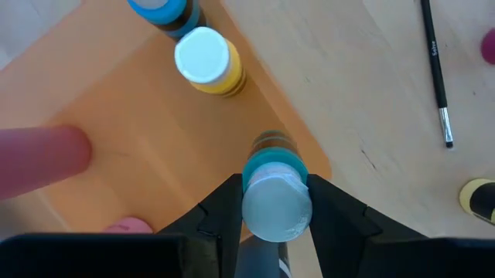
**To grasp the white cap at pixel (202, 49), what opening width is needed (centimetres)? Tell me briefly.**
That'd be about 2.6 cm.

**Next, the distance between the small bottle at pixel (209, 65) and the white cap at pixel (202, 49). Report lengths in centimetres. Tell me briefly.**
Best guess: 0.8 cm.

